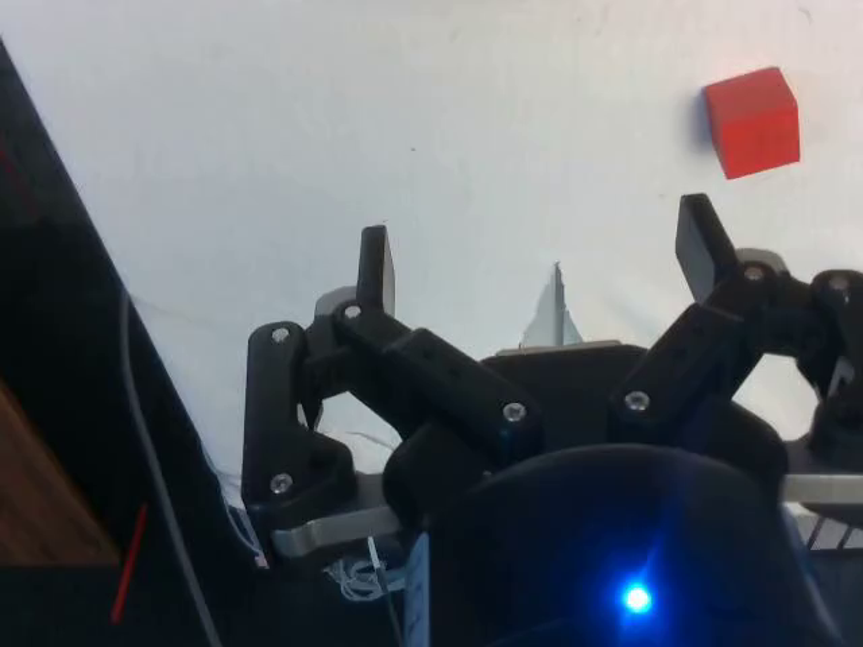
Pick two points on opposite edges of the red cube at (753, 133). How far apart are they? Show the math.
Real size ≈ 6.6 cm
Opposite edges: (737, 76), (763, 169)
Size in the image = √((763 - 737)² + (169 - 76)²) = 97 px
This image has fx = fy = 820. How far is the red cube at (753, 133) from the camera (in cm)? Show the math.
Depth = focal length × real size / size in the image = 820 × 6.6 / 97 = 55.8 cm
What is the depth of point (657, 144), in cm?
60.8
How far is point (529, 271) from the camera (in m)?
0.701
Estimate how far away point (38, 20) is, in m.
0.546
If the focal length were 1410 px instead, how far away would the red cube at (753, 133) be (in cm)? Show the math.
Depth = focal length × real size / size in the image = 1410 × 6.6 / 97 = 95.9 cm
